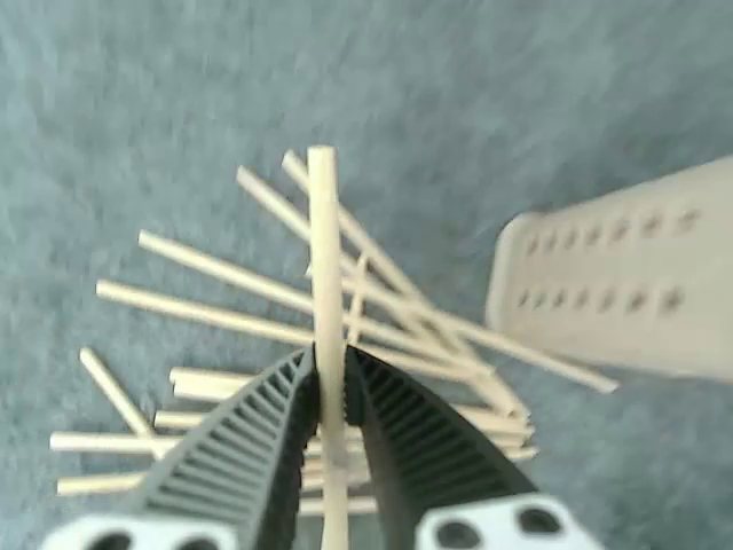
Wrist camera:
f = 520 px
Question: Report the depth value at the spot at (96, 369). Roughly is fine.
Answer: ~25 centimetres

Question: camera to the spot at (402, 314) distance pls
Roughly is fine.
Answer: ~27 centimetres

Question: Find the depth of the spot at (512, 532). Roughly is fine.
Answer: ~7 centimetres

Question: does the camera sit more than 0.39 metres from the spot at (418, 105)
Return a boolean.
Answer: false

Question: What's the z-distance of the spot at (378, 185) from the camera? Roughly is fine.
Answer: ~28 centimetres

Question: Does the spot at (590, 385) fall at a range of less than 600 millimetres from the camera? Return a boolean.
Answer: true

